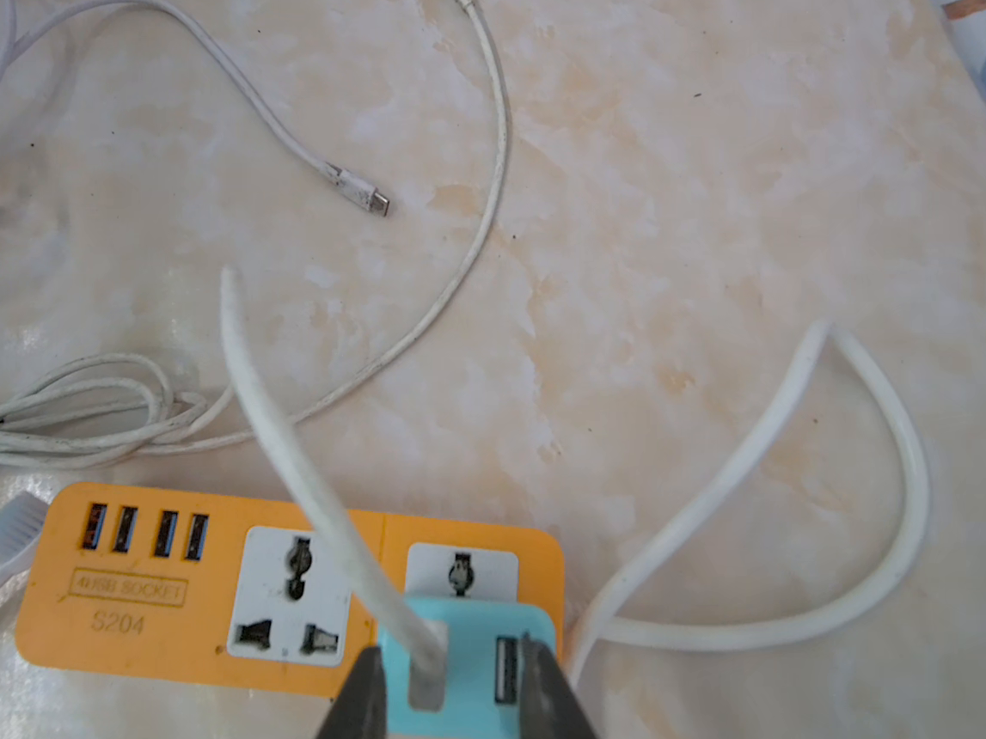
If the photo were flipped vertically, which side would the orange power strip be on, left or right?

left

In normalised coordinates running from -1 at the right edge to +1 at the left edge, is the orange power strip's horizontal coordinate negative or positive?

positive

